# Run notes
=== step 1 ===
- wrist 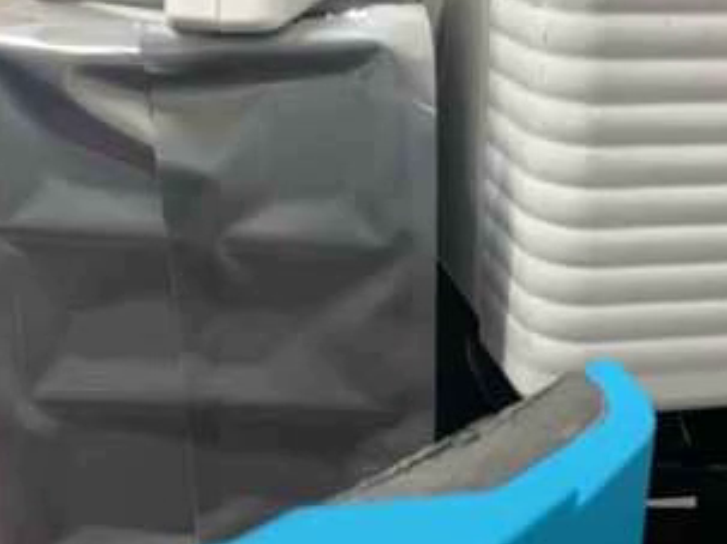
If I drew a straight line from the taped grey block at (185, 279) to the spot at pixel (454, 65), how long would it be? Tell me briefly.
Approximately 8.5 cm.
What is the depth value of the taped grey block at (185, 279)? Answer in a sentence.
I'd estimate 20.4 cm.
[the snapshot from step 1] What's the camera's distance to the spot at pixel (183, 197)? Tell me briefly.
Close to 19.7 cm.
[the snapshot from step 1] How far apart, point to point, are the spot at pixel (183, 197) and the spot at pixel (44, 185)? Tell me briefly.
approx 2.4 cm
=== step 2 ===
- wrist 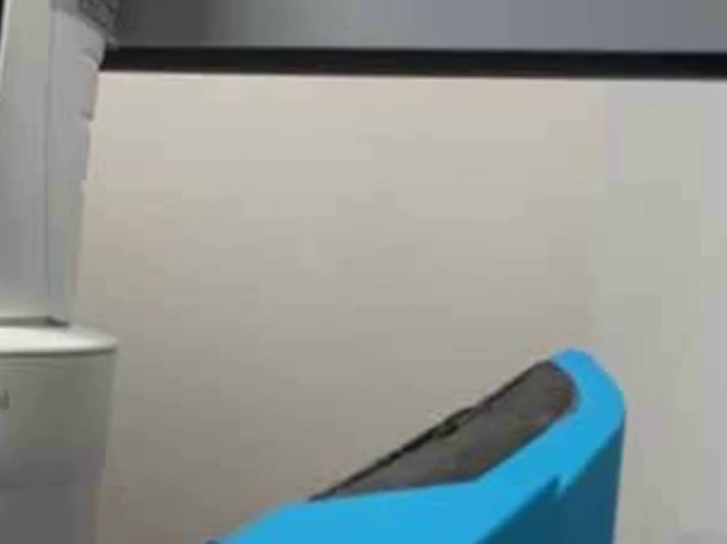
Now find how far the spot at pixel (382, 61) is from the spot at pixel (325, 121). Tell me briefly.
Looks like 68.2 cm.
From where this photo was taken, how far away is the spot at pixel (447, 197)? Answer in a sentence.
It's 83.6 cm away.
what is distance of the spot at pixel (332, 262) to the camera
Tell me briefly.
87.6 cm or so.
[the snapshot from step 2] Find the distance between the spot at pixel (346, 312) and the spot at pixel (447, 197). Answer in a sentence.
I'd say 13.2 cm.
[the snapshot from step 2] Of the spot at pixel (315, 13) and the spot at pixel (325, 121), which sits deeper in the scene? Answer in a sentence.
I'd go with the spot at pixel (325, 121).
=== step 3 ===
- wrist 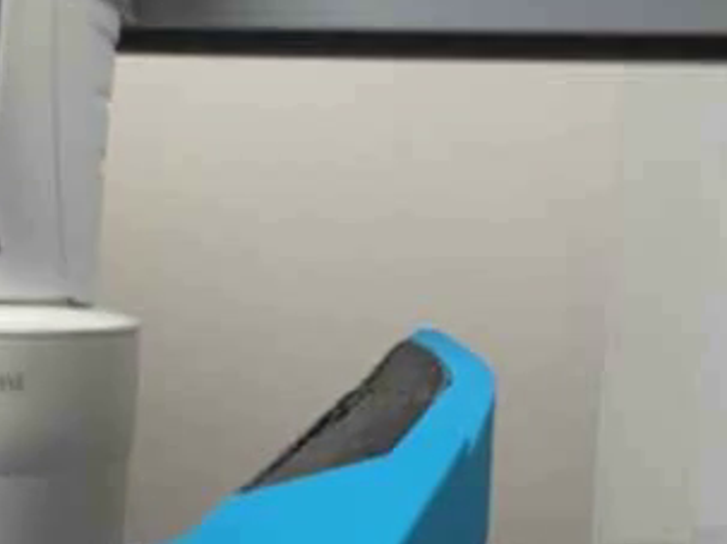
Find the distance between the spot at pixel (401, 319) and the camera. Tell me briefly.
86.7 cm or so.
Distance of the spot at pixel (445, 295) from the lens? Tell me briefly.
About 85.1 cm.
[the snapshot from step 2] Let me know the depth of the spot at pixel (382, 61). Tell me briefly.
Looks like 17.8 cm.
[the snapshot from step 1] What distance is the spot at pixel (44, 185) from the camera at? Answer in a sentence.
The camera is 19.7 cm from the spot at pixel (44, 185).
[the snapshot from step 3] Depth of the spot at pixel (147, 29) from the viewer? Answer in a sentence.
That's 18.6 cm.
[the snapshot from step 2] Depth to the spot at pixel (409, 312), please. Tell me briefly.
86.4 cm from the camera.
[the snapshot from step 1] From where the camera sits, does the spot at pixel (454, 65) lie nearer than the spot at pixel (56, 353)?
No
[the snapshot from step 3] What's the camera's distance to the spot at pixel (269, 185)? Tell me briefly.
Approximately 88.0 cm.
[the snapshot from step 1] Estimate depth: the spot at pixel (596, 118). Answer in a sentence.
I'd say 18.0 cm.
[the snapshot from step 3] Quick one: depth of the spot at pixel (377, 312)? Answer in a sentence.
I'd estimate 87.2 cm.
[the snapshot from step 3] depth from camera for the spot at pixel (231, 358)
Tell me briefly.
92.3 cm or so.
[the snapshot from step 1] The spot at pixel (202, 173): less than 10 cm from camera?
No
